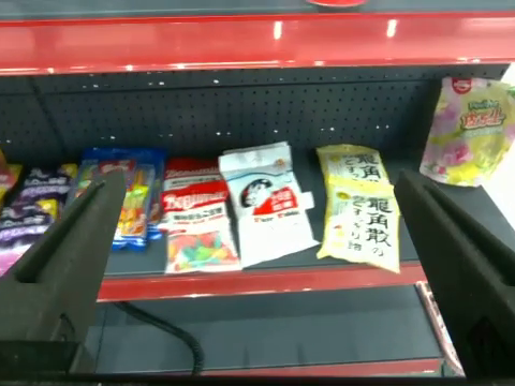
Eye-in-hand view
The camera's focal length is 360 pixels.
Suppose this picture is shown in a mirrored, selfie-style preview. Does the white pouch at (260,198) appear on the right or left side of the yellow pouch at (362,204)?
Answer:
right
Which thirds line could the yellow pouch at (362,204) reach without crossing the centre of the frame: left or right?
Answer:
right
